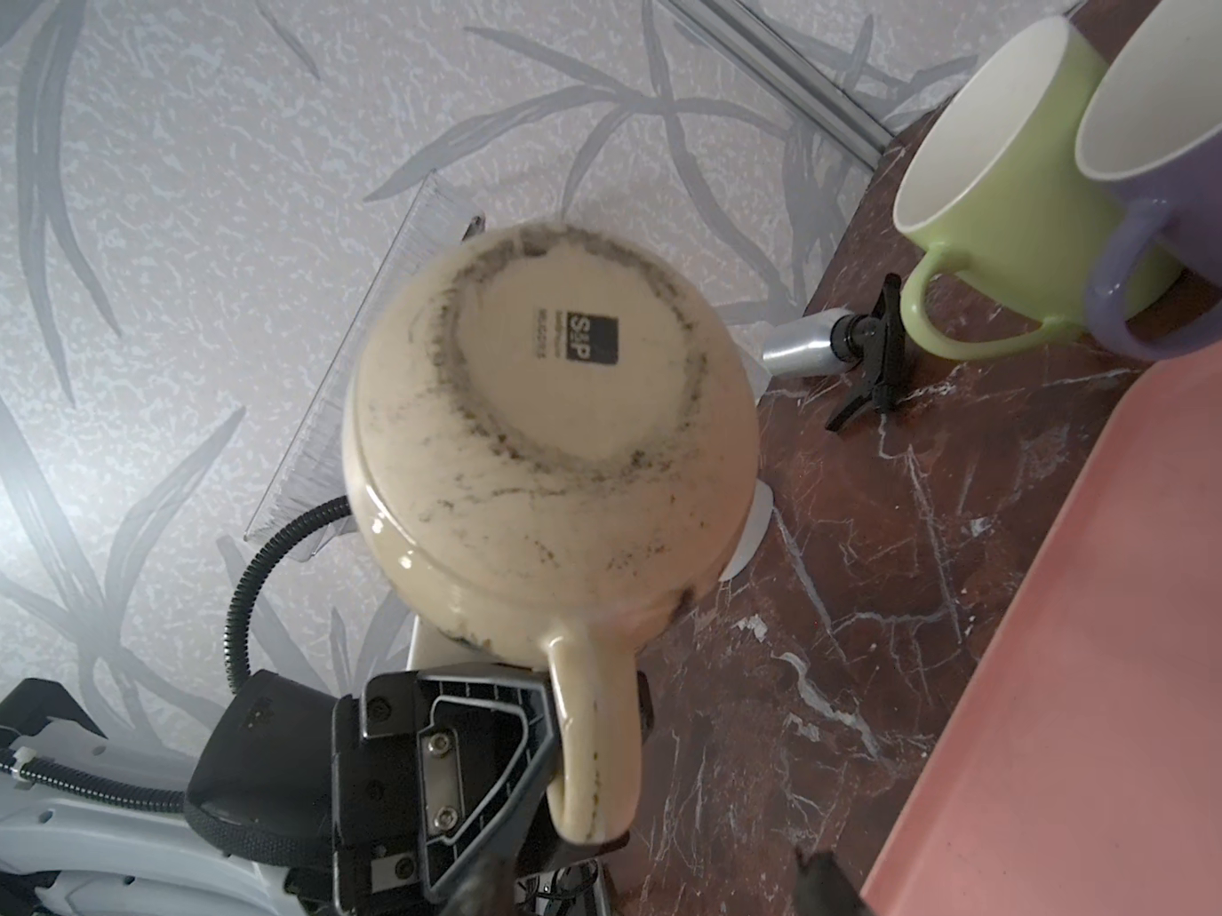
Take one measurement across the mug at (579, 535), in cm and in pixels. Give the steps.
Real size ≈ 8.1 cm
Opposite edges: (343, 445), (713, 586)
Size in the image = √((713 − 343)² + (586 − 445)²) = 396 px
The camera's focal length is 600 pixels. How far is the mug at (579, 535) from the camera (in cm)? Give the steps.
Distance = focal length × real size ÷ size in the image = 600 × 8.1 ÷ 396 = 12.3 cm
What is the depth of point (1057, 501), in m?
0.262
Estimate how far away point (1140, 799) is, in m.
0.185
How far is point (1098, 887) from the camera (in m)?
0.185
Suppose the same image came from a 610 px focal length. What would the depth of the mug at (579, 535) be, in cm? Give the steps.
Distance = focal length × real size ÷ size in the image = 610 × 8.1 ÷ 396 = 12.5 cm
